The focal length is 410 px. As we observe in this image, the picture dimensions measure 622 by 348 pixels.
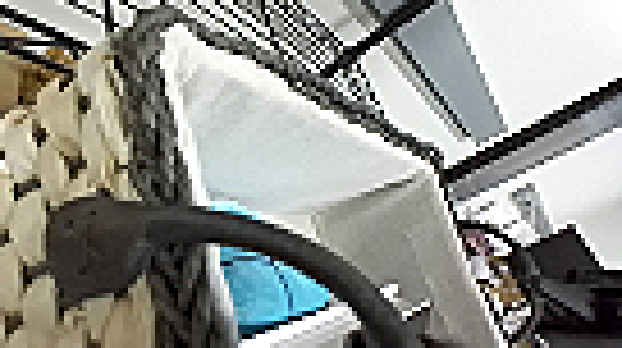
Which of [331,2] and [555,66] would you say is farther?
[555,66]

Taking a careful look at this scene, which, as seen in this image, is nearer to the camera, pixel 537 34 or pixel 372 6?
pixel 372 6

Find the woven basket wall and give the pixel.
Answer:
[6,231]

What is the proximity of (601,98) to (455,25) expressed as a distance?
0.38m

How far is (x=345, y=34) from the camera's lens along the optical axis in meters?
0.88

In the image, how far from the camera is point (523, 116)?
4.770 feet

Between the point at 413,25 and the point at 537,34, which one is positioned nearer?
the point at 413,25

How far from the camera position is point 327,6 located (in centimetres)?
80.0

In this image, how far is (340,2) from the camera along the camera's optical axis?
806mm

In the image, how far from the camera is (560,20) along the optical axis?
1.02 metres

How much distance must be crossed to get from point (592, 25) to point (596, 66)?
0.25 metres

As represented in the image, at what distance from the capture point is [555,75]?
1.26 m

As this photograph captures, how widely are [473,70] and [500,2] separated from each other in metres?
0.20

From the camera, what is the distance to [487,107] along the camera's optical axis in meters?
1.27

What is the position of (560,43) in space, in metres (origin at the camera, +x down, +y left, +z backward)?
(-0.355, -0.679, -1.118)

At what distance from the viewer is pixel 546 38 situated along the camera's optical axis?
3.544 feet

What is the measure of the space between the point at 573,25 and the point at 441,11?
1.552ft

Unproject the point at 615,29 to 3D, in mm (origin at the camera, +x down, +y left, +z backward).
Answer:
(-398, -840, -1133)
